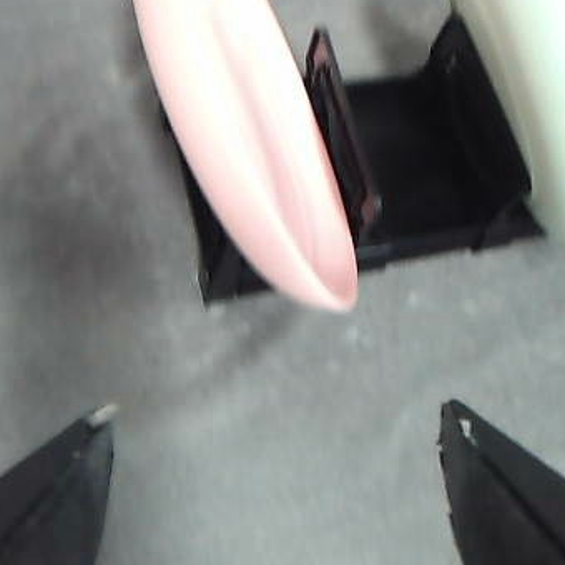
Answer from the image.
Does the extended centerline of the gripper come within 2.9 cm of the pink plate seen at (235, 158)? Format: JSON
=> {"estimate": true}
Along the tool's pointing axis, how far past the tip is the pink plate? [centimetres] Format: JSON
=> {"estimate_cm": 14.7}
